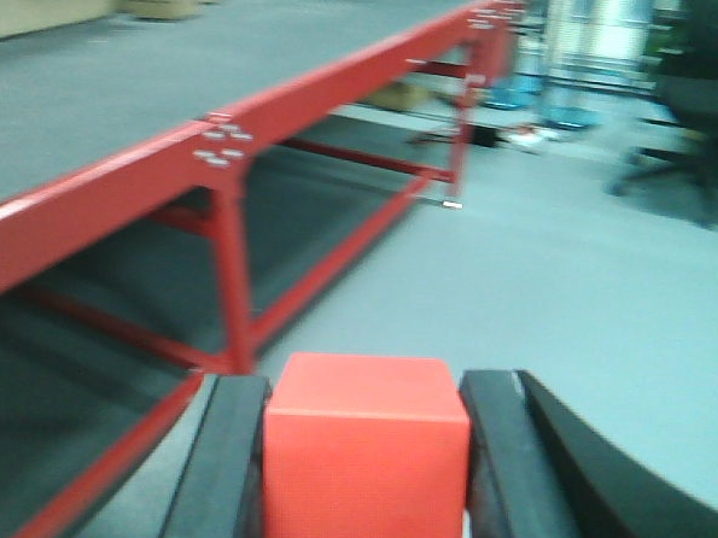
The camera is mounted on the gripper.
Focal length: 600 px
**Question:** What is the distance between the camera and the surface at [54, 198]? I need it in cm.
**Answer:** Approximately 77.2cm.

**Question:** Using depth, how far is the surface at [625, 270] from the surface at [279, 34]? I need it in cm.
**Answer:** Approximately 155.2cm.

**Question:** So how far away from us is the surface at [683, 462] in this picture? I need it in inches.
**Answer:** Approximately 57.3in.

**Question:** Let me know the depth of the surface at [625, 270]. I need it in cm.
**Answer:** Approximately 218.0cm.

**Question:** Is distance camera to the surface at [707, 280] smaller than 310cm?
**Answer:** Yes.

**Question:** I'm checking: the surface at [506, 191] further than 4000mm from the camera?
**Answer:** No.

